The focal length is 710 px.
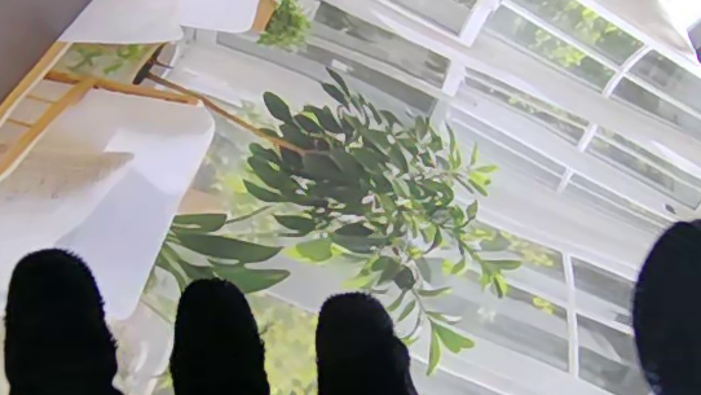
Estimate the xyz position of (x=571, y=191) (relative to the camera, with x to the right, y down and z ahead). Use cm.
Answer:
(25.8, -0.5, 91.4)

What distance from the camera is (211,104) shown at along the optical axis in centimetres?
72.5

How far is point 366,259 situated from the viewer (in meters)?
0.689

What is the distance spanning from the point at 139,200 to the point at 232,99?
176mm

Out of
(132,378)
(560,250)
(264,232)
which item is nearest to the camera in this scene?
(132,378)

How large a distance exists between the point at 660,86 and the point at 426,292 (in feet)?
1.951

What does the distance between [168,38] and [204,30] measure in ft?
0.168

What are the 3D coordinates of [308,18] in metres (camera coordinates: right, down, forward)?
(-0.056, -0.218, 0.887)

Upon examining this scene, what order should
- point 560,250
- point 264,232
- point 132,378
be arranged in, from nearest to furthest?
point 132,378
point 264,232
point 560,250

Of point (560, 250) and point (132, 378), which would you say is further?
point (560, 250)

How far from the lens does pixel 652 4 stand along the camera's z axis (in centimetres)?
177.5

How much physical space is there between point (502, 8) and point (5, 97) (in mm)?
691

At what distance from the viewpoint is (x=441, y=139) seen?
859 mm

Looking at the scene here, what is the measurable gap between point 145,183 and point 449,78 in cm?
46.0

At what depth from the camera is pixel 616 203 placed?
941mm

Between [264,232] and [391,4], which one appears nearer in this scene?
[264,232]

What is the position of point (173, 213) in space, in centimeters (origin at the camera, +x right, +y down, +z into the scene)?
(-16.1, 1.4, 62.6)

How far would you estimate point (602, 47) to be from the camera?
1.069 m

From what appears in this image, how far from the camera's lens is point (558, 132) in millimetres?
980

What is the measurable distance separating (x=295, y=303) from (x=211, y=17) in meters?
0.366

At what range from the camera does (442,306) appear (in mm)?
685

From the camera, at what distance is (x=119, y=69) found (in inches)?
27.37
